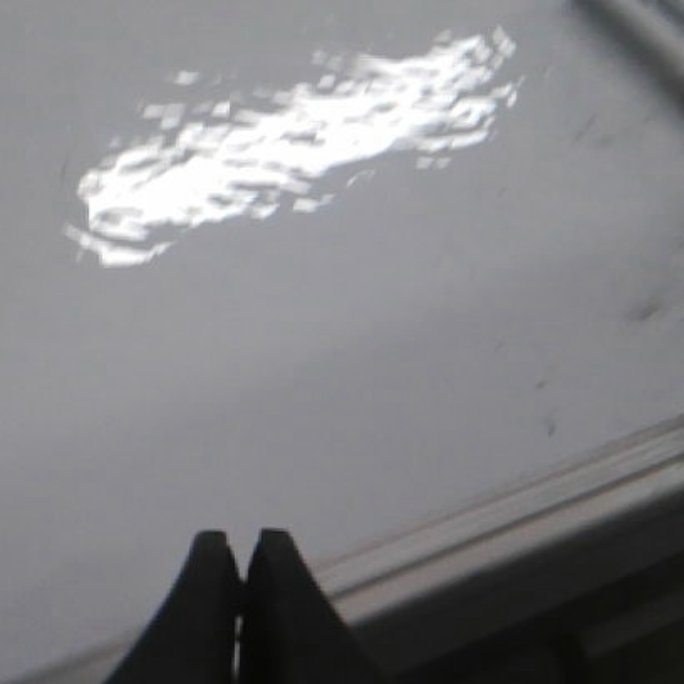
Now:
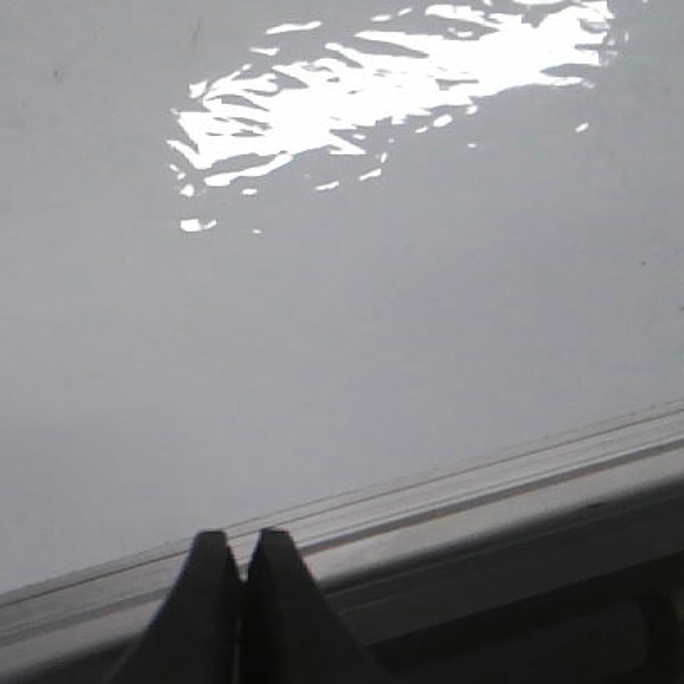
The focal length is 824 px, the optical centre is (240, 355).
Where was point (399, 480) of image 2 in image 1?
hidden
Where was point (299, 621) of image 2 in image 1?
on the gripper
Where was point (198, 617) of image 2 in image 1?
on the gripper
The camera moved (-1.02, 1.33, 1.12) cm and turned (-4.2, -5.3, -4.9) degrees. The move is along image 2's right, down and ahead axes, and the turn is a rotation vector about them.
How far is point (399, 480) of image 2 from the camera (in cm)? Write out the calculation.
Same point in image 1: hidden, so can't triangulate
Depth by eye ~ 19.5 cm
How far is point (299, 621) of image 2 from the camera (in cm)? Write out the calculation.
Same point in image 1: it moves with the camera, so can't triangulate
Depth by eye ~ 8.8 cm
